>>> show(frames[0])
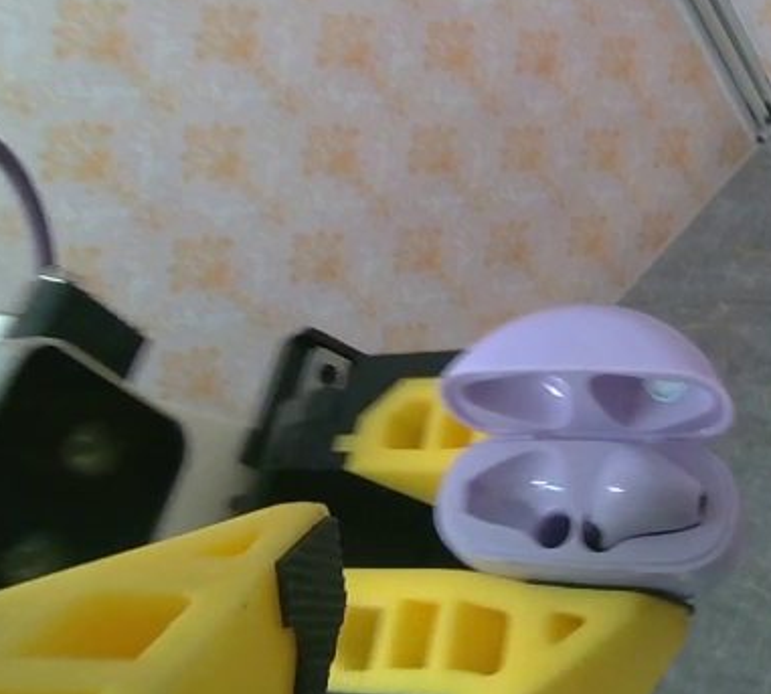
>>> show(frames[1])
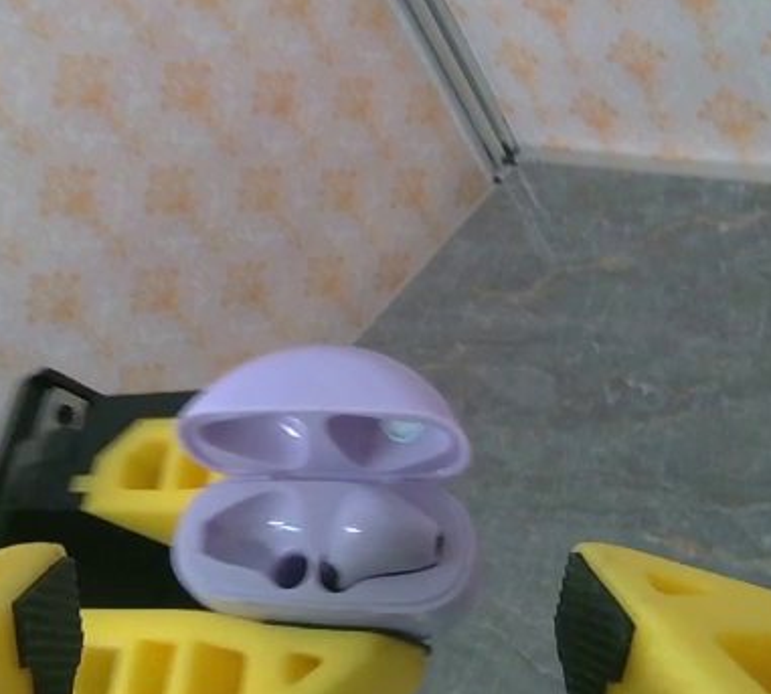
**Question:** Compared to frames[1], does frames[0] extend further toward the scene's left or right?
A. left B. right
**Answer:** A. left

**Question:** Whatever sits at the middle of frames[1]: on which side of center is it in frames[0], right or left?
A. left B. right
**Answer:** B. right

